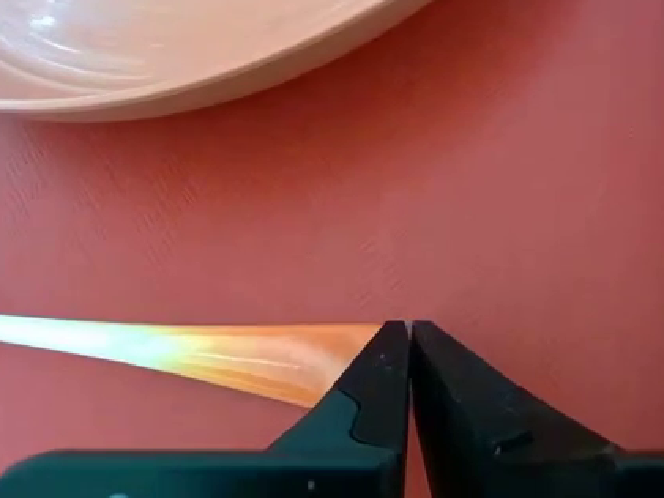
1. How far into the scene is pixel (447,163), counting from the camera? Answer in centimeters. No need to be exact. Answer in a sentence.
Pixel (447,163) lies at roughly 13 centimetres from the camera.
2. How far into the scene is pixel (500,222), counting from the camera? Answer in centimeters. No need to be exact. Answer in a sentence.
Pixel (500,222) lies at roughly 12 centimetres from the camera.
3. How far into the scene is pixel (649,434), counting from the camera? Answer in centimeters. No need to be exact. Answer in a sentence.
Pixel (649,434) lies at roughly 10 centimetres from the camera.
4. How far into the scene is pixel (259,193), counting from the camera? Answer in centimeters. No need to be exact. Answer in a sentence.
Pixel (259,193) lies at roughly 14 centimetres from the camera.
5. How far into the scene is pixel (491,279), counting from the camera? Answer in centimeters. No need to be exact. Answer in a sentence.
Pixel (491,279) lies at roughly 12 centimetres from the camera.
6. How far into the scene is pixel (51,317), counting from the camera? Answer in centimeters. No need to be exact. Answer in a sentence.
Pixel (51,317) lies at roughly 14 centimetres from the camera.
